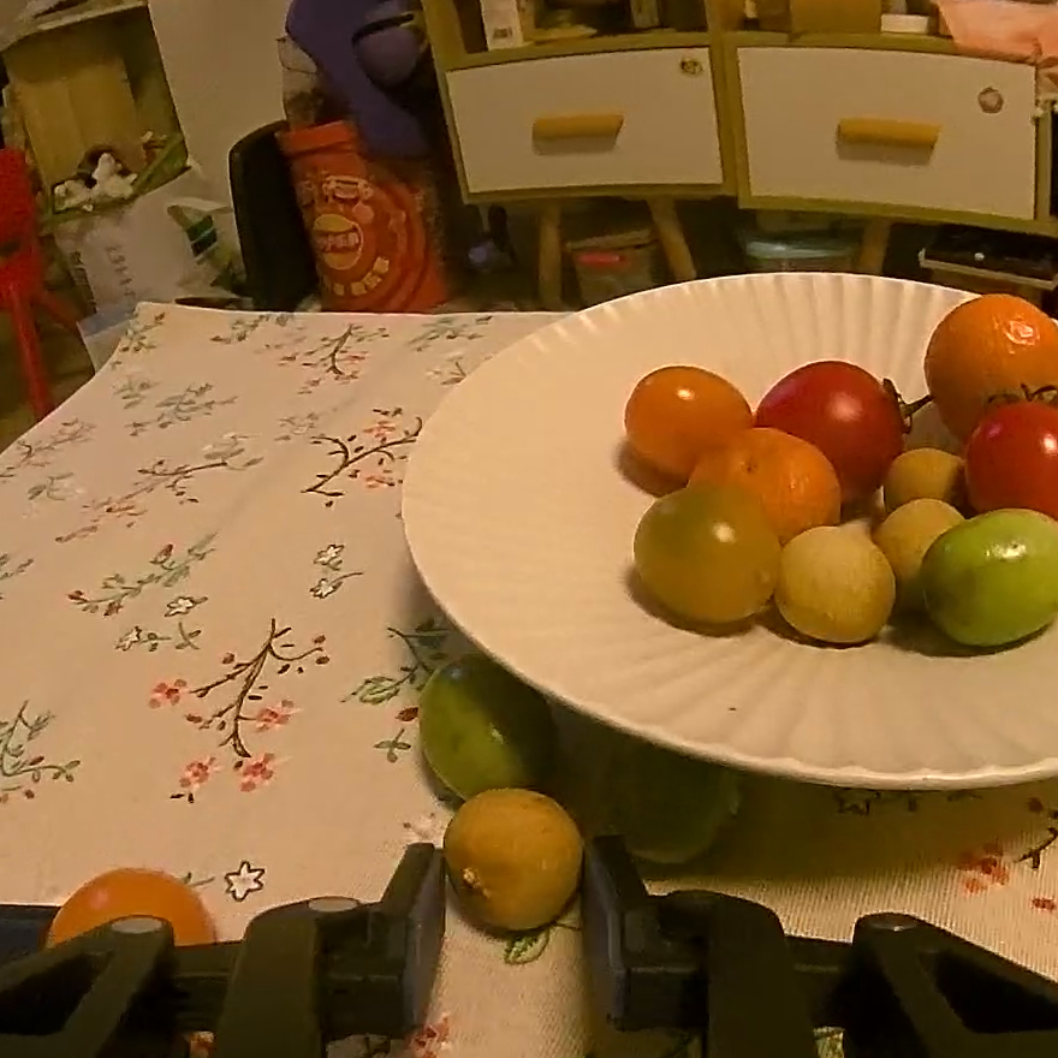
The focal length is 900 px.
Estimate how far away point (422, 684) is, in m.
0.215
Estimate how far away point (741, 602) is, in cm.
17.6
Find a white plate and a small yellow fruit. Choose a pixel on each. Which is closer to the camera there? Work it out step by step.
White plate: at (519, 563), depth ≈ 19.2 cm
Small yellow fruit: at (513, 857), depth ≈ 14.5 cm
Compare the depths: 14.5 < 19.2
Closer to the camera: small yellow fruit
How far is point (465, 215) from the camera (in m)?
1.279
